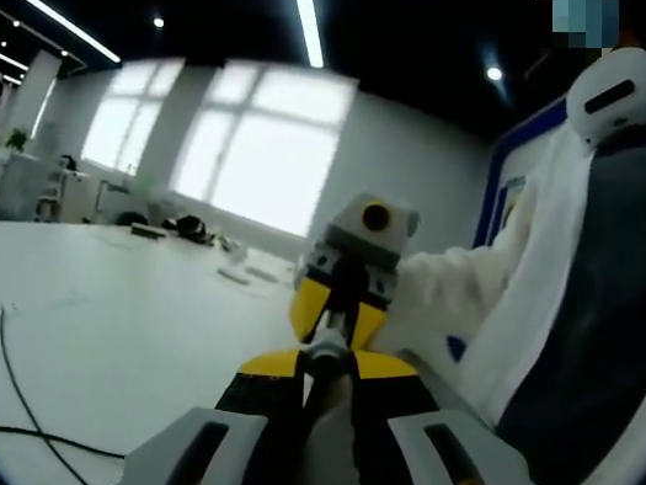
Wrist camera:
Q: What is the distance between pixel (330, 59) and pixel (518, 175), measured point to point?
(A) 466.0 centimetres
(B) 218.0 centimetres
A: B
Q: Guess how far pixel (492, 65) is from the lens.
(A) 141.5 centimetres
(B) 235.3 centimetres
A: A
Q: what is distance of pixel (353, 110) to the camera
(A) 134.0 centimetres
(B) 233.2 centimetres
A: B
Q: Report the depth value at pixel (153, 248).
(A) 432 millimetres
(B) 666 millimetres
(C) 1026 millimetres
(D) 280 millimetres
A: C
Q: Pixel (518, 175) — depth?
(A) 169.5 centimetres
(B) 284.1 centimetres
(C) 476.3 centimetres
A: A
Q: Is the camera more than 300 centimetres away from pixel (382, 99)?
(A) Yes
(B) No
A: B
